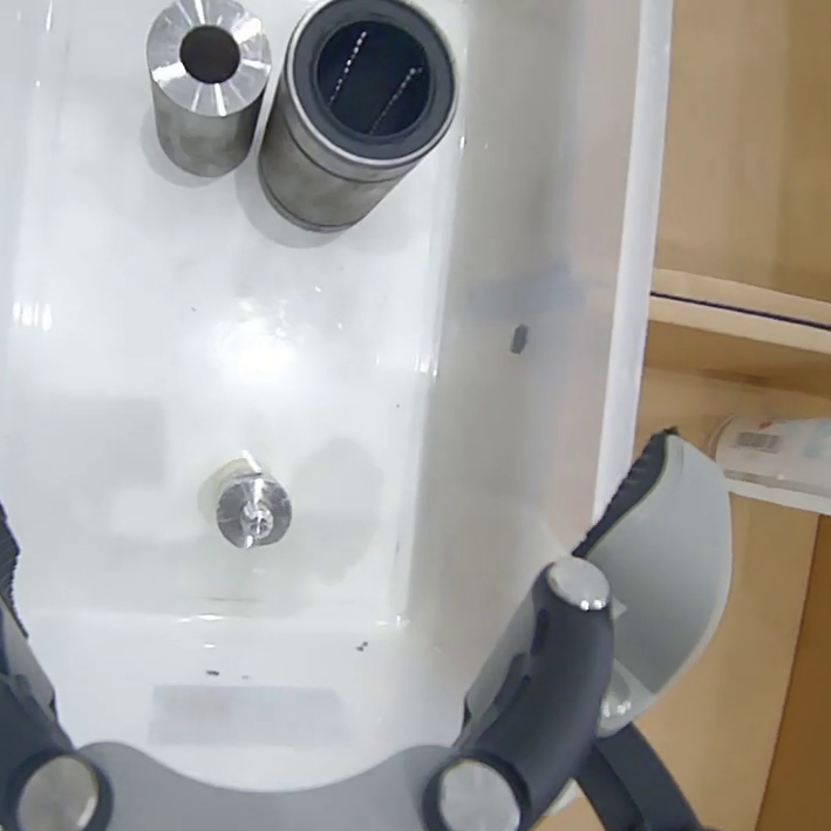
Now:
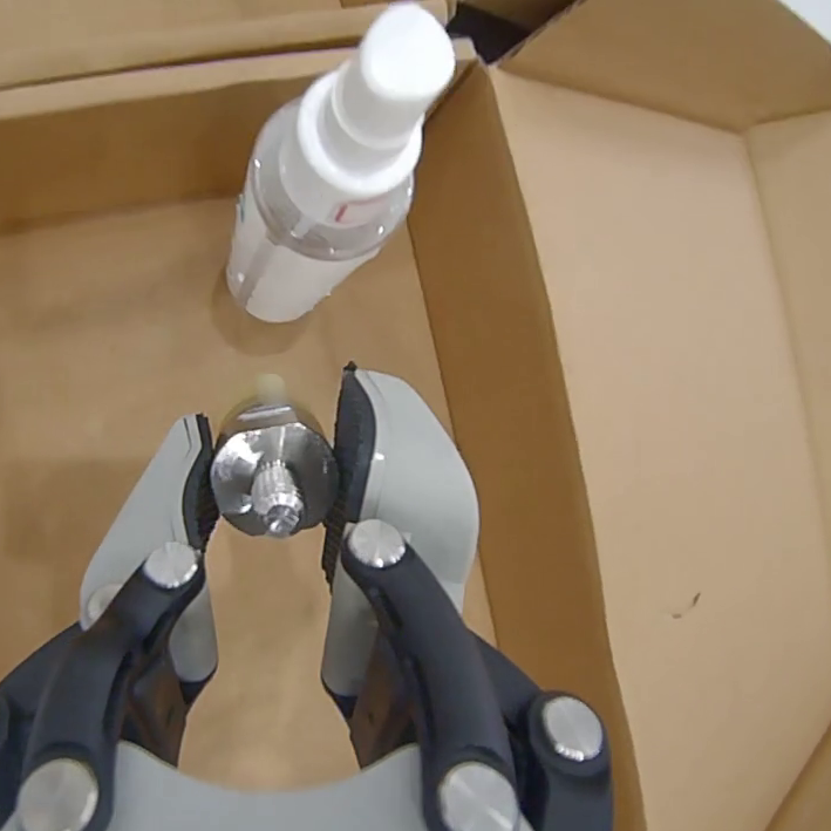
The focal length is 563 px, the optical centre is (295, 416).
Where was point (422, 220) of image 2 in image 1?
out of view
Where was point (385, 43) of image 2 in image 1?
out of view
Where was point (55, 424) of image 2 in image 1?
hidden
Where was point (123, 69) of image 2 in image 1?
[823, 327]
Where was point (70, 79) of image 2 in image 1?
[793, 322]
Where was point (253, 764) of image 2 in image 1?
[591, 821]
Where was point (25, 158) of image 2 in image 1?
[700, 346]
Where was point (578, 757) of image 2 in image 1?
on the gripper
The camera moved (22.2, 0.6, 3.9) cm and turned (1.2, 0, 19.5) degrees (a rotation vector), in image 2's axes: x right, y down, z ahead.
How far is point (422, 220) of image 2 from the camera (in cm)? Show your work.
Same point in image 1: out of view, so can't triangulate
Depth by eye ≈ 22.6 cm
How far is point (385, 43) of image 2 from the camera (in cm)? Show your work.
Same point in image 1: out of view, so can't triangulate
Depth by eye ≈ 8.7 cm
